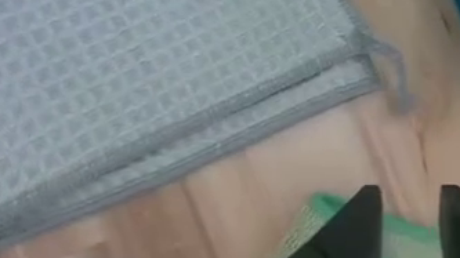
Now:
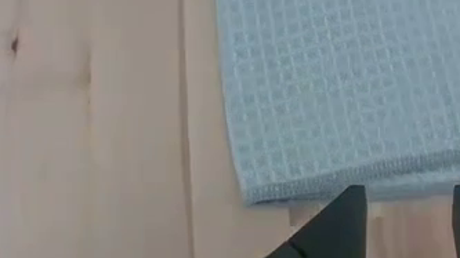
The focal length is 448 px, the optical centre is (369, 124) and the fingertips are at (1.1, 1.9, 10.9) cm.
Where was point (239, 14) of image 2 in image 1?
out of view
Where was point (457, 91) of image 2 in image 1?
[157, 53]
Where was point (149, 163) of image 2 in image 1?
out of view
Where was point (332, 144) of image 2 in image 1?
[5, 165]
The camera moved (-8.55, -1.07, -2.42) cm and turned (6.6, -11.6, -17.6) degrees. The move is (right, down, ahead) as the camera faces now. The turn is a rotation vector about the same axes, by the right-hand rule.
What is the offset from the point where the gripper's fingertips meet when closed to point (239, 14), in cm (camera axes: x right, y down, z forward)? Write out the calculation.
Same point in image 1: out of view, so can't triangulate
Estimated depth ≈ 22.2 cm
Right of the camera = (x - centre x) * depth / focal length = (239 - 369) * 22.2 / 448 = -6.4 cm
Down from the camera = (y - centre y) * depth / focal length = (14 - 124) * 22.2 / 448 = -5.5 cm
Offset = (right, down, depth) - fingertips = (-6.4, -5.5, 22.2) - (1.1, 1.9, 10.9) = (-7.5, -7.4, 11.3) cm
If I closed now, would that point be between the fingertips? no
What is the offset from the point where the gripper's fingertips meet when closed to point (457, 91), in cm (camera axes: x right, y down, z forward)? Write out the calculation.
Same point in image 1: (157, 53)
Lens distortion: small
Corrected for the turn = (157, 53) rotated by (-6.6, 11.6, 17.6) degrees = (282, 65)
Disparity in x = 282 - 457 = -175 px
Pixels from centre = 282 - 369 = -87 px
Depth = (focal length * move right - pixels from centre * move ahead) / disparity = (448 * (-8.55) - (-87) * (-2.42)) / (-175) = (-3830.4 - 210.54) / (-175) = -4040.94 / (-175) = 23.1 cm
Right of the camera = (x - centre x) * depth / focal length = (457 - 369) * 23.1 / 448 = 4.5 cm
Down from the camera = (y - centre y) * depth / focal length = (91 - 124) * 23.1 / 448 = -1.7 cm
Offset = (right, down, depth) - fingertips = (4.5, -1.7, 23.1) - (1.1, 1.9, 10.9) = (3.4, -3.6, 12.2) cm
If I closed now, would that point be between the fingertips? no
